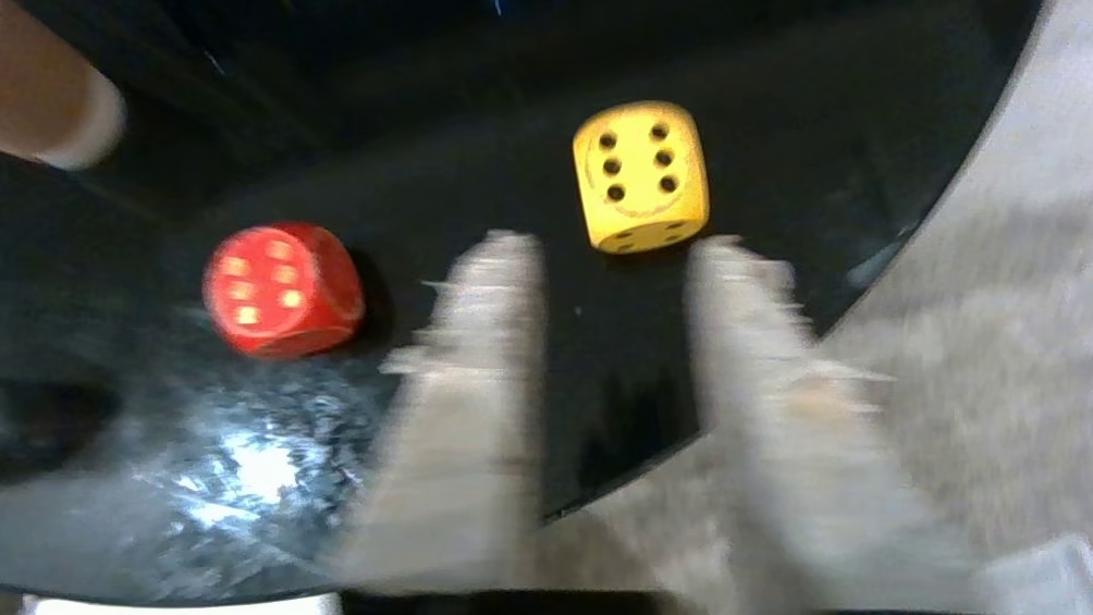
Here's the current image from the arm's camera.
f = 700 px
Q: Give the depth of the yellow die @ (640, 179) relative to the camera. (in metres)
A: It's 0.293 m away.
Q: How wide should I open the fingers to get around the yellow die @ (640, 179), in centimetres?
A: I'd estimate 5.4 cm.
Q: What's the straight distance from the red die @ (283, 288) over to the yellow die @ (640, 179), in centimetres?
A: The distance is about 16.1 cm.
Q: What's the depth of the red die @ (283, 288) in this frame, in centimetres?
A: I'd say 30.4 cm.
